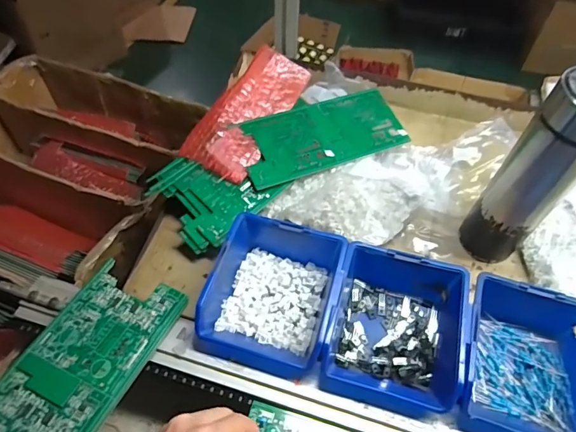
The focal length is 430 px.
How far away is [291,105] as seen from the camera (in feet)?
1.821

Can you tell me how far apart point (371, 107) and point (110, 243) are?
39.0 cm

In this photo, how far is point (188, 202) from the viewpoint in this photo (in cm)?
49.2

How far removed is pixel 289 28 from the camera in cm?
86.9

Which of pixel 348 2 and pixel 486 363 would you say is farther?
pixel 348 2

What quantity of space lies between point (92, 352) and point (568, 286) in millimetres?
478

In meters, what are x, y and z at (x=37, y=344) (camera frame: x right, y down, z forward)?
(-0.226, 0.116, 0.390)

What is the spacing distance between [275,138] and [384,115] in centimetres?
15.5

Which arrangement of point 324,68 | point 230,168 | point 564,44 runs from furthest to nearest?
point 564,44
point 324,68
point 230,168

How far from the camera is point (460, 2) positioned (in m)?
2.160

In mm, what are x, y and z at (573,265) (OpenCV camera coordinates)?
(305, 53, 456)

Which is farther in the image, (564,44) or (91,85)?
(564,44)

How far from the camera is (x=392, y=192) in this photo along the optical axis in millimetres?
505

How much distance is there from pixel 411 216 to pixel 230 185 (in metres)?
0.218

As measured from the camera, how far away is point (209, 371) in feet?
1.334

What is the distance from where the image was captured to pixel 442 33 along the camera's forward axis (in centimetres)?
226.0

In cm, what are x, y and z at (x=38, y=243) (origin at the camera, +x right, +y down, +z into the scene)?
(-37.2, 4.0, 64.4)

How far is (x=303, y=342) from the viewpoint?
1.384 feet

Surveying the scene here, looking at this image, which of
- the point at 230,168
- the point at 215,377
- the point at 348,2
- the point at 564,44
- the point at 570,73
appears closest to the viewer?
the point at 570,73

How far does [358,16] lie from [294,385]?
8.123 feet

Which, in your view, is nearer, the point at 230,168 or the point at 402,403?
the point at 402,403

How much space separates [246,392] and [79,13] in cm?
163.7

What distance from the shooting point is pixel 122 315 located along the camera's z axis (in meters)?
0.413
